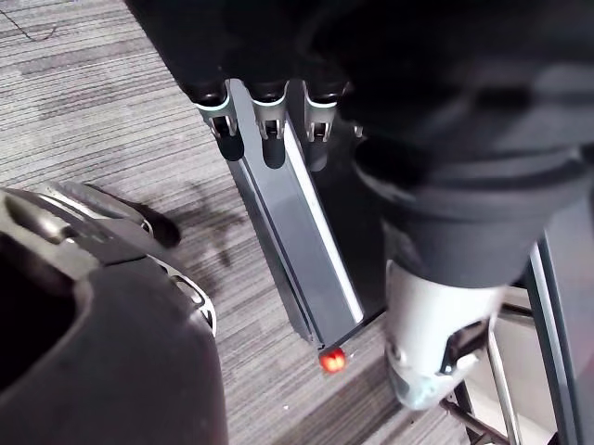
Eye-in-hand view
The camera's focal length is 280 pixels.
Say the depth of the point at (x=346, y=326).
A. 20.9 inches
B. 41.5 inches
A.
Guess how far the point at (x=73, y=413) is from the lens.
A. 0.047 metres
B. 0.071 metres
B.
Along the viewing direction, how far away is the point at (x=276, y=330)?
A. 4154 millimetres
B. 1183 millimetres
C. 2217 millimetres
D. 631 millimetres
D.
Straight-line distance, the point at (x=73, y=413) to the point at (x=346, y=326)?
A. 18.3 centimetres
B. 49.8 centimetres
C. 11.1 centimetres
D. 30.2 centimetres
B.
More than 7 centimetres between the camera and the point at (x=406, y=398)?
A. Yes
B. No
A.
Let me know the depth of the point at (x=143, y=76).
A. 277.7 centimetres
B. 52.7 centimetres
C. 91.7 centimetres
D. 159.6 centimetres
B.
